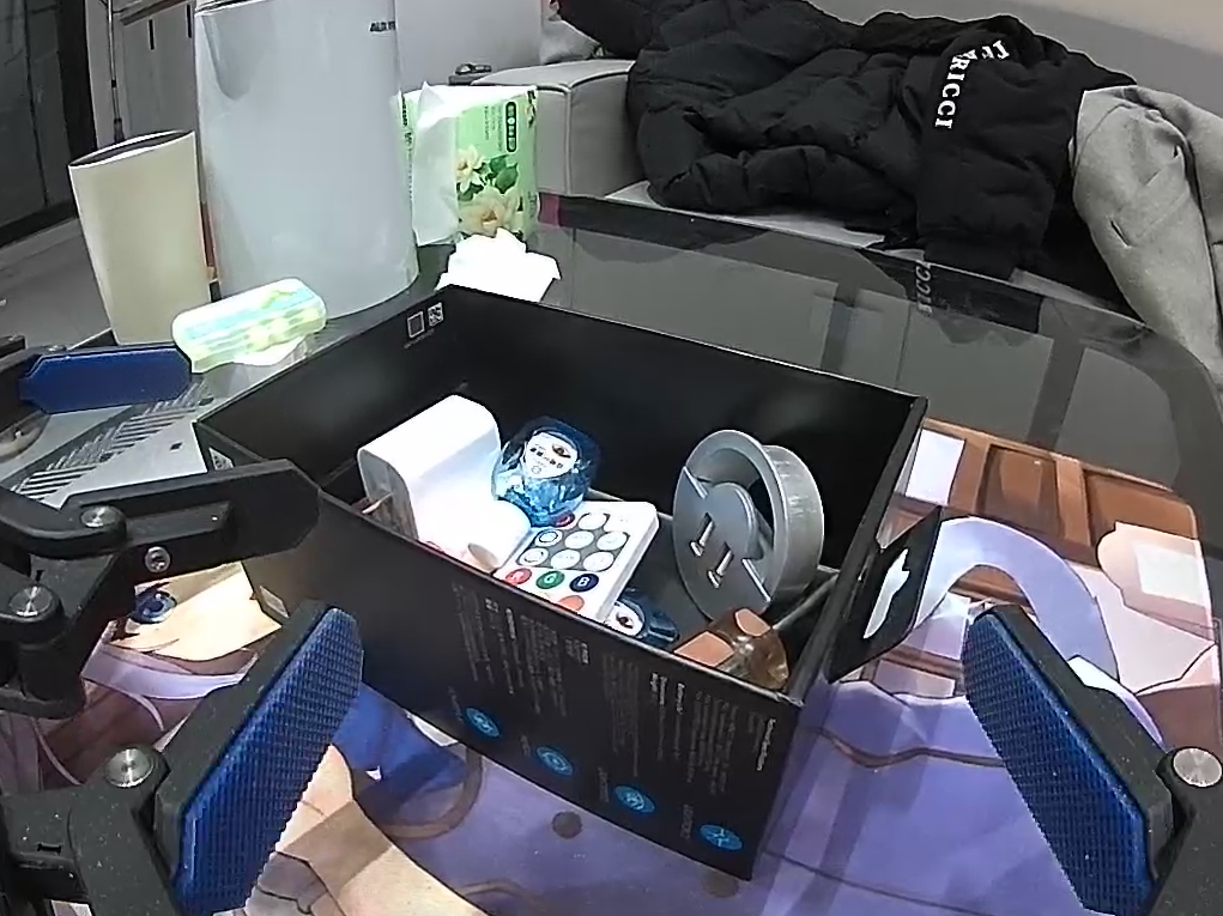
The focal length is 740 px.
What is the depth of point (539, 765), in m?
0.163
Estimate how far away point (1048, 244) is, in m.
0.750
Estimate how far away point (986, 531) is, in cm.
26.4
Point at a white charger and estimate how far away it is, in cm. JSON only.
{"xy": [439, 459], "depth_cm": 22.7}
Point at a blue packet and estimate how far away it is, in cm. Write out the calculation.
Location: (552, 471)
Endpoints: (523, 515), (568, 425)
Apparent size = sqrt((568 - 523)^2 + (515 - 425)^2) = 101 px
Physical size ≈ 3.4 cm
Depth = focal length * physical size / apparent size = 740 * 3.4 / 101 = 24.9 cm
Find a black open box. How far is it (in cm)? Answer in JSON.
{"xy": [630, 728], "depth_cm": 13.6}
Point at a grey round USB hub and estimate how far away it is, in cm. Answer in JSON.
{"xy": [750, 507], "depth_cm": 20.9}
